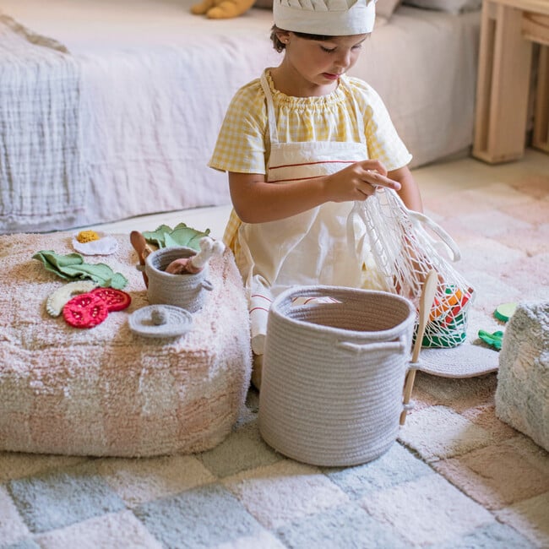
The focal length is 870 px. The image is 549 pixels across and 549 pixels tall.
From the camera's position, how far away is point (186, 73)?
7.16 ft

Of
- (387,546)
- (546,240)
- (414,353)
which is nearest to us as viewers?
(387,546)

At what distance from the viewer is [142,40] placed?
2262 millimetres

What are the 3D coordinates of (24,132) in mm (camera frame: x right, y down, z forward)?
(-577, -328, 2002)

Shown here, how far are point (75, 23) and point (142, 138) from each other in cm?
55

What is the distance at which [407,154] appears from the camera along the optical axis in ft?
5.43

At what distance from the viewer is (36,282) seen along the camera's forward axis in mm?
1415

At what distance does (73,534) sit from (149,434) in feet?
0.62

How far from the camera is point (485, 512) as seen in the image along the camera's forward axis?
118cm

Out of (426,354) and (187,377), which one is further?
(426,354)

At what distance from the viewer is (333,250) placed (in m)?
1.60

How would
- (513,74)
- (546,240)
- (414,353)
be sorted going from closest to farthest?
(414,353), (546,240), (513,74)

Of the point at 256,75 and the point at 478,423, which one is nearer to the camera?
the point at 478,423

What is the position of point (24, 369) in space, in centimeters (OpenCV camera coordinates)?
(-35, 13, 123)

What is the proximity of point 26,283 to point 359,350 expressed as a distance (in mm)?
574

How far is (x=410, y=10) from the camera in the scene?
2627mm

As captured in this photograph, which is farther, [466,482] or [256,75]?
[256,75]

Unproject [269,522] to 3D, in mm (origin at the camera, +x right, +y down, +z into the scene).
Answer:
(-7, 330, 1158)

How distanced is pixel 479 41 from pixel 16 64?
136 cm

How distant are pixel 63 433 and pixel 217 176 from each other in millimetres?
1133

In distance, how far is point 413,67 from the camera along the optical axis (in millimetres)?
2477

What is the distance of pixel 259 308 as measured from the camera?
150 centimetres

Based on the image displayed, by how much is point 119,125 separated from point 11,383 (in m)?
1.03
